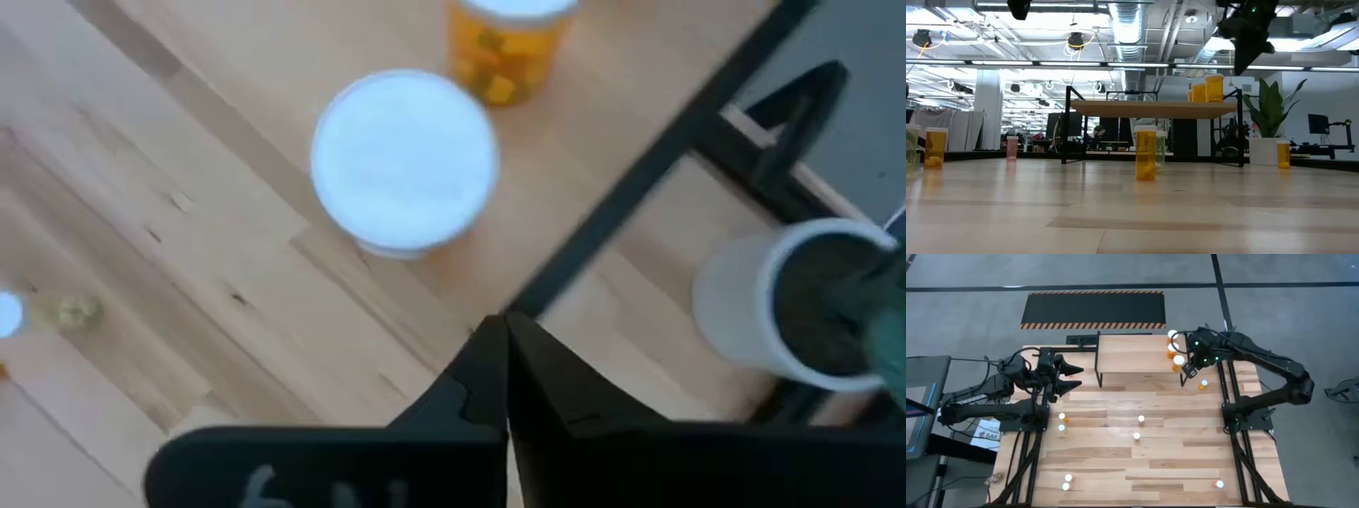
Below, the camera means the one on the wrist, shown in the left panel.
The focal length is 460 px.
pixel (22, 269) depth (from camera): 32.3 centimeters
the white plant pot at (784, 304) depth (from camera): 24.9 centimeters
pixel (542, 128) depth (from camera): 18.0 centimeters
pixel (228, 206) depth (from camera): 32.7 centimeters
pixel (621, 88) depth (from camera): 18.1 centimeters
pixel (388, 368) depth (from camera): 31.9 centimeters
